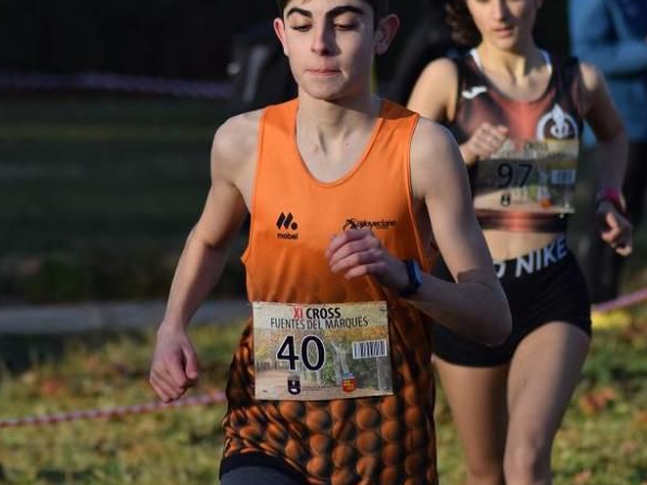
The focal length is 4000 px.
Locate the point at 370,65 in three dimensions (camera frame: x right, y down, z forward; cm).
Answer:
(10, -38, 870)

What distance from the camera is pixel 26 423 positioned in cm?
1503

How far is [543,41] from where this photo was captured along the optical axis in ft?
52.7

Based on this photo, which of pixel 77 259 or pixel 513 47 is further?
pixel 77 259

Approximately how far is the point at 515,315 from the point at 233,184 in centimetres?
259

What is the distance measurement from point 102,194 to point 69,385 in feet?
69.5

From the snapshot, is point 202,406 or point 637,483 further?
point 202,406

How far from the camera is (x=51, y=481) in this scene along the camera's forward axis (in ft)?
50.1

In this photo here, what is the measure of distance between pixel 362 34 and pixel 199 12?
5930 cm

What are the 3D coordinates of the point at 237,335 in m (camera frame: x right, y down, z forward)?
(-0.46, 0.50, 21.55)

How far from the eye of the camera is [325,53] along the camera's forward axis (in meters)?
8.36

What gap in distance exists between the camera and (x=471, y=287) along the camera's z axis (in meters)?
8.29

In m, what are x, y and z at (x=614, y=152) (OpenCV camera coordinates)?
(0.88, -0.27, 12.05)

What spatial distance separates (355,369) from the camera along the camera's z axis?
28.0 feet

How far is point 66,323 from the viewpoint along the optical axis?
78.7 ft

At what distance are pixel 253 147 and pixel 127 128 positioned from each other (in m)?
49.2

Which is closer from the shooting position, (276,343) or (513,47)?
(276,343)

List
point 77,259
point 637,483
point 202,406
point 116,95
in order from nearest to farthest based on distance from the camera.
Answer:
point 637,483 < point 202,406 < point 77,259 < point 116,95

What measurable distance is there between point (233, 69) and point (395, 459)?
34.7 ft

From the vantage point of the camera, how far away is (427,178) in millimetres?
8382

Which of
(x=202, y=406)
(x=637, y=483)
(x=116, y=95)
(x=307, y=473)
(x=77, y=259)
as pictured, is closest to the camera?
(x=307, y=473)

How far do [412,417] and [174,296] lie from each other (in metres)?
0.63

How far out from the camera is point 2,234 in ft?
108
